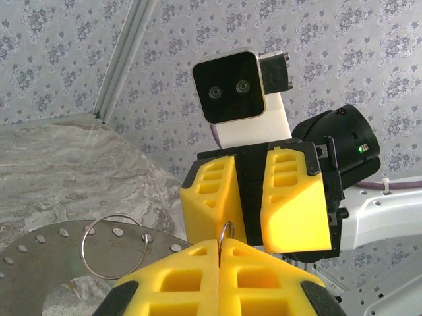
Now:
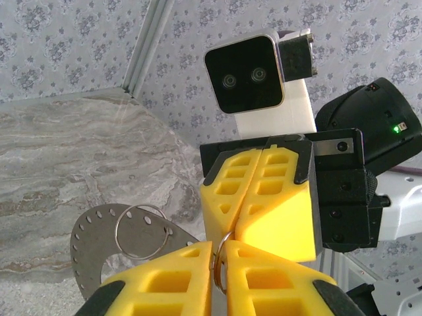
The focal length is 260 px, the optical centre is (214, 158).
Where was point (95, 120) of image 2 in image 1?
[64, 146]
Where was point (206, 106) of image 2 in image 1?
[178, 130]
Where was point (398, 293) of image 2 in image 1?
[362, 303]
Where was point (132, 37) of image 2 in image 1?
[103, 65]
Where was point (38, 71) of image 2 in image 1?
[4, 98]
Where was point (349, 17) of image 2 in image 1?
[304, 49]
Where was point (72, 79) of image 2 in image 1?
[40, 106]
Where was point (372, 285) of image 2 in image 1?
[339, 297]
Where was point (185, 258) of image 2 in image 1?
on the gripper
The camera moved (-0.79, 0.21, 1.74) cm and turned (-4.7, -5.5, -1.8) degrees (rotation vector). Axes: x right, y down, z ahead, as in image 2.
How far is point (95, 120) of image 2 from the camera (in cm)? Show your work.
Same point in image 1: (64, 146)
Lens distortion: small
Corrected for the turn = (64, 146) rotated by (4.7, 5.5, 1.8) degrees = (95, 121)
Parallax in y = 121 − 120 = 1 px, too small to triangulate
Depth ≈ 60.9 cm
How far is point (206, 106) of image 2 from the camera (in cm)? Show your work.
Same point in image 1: (178, 130)
Lens distortion: small
Corrected for the turn = (178, 130) rotated by (4.7, 5.5, 1.8) degrees = (204, 108)
Parallax in x = 204 − 206 = -2 px, too small to triangulate
Depth ≈ 76.1 cm
